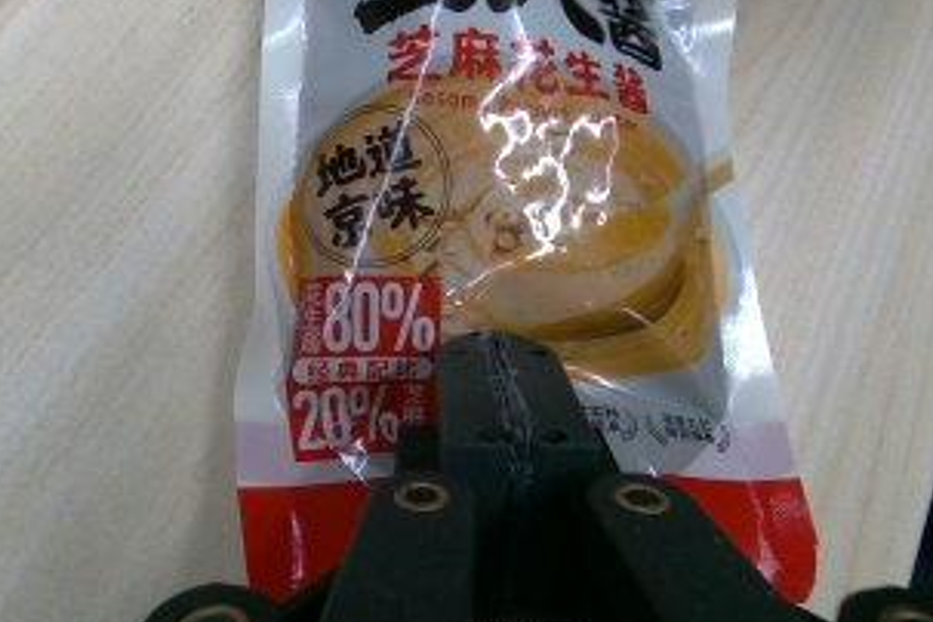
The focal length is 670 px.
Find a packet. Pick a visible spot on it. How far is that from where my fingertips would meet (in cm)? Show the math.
Where the fingertips would meet: pixel (488, 392), depth ≈ 11.4 cm
Packet: pixel (497, 180), depth ≈ 10.8 cm
Ahead = object depth − fingertip depth = 10.8 − 11.4 = -0.6 cm
Right of the fingertips ≈ 0.1 cm
Down from the fingertips ≈ -3.5 cm
Distance = √(ahead² + right² + down²) = √((-0.6)² + 0.1² + (-3.5)²) = 3.6 cm
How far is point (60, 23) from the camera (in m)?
0.118
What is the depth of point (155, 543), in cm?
10.4
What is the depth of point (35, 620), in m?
0.099
